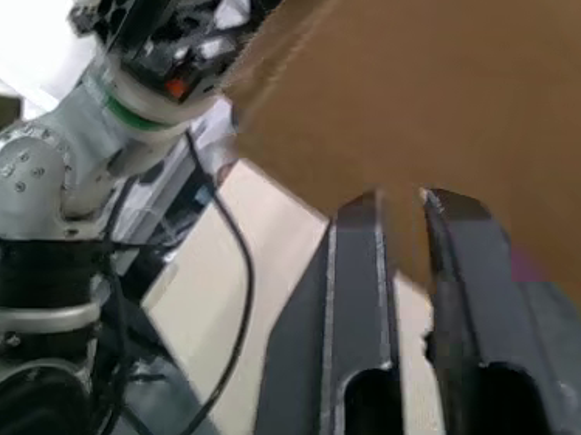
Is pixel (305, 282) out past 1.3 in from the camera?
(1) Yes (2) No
1
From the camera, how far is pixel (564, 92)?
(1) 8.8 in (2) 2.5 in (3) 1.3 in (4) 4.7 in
4
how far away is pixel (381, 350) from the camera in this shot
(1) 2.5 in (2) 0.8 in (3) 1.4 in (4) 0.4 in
1
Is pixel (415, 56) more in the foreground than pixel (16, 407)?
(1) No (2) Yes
2
